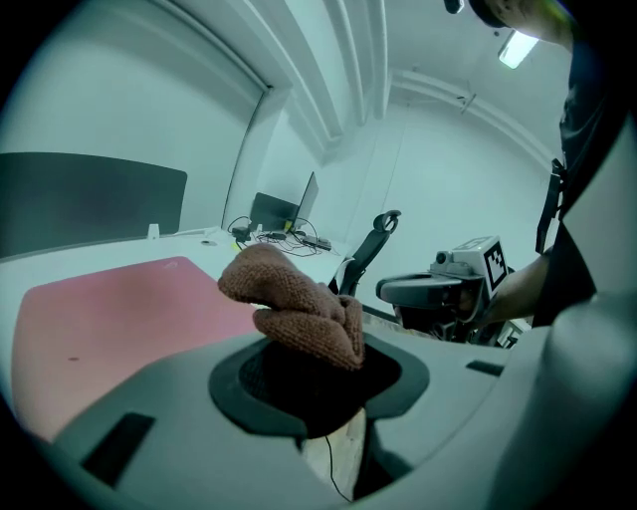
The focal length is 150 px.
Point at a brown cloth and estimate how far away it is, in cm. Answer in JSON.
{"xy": [313, 321], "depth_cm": 6.4}
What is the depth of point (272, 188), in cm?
100.6
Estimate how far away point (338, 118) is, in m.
1.30
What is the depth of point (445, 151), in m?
1.31
